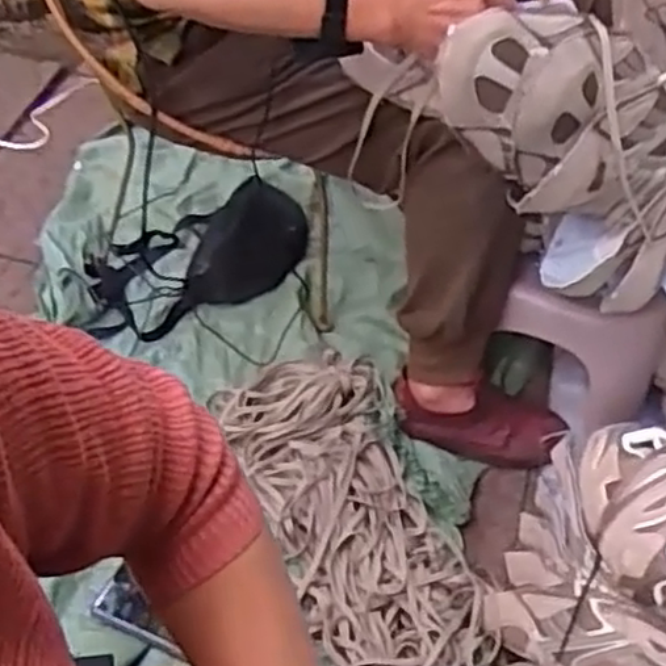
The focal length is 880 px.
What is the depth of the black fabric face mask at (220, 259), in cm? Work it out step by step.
Edge pixels: (84, 328), (306, 217)
Real size ≈ 37.1 cm
Size in the image = √((306 - 84)² + (328 - 217)²) = 248 px
Depth = focal length · real size / size in the image = 880 · 37.1 / 248 = 131.6 cm
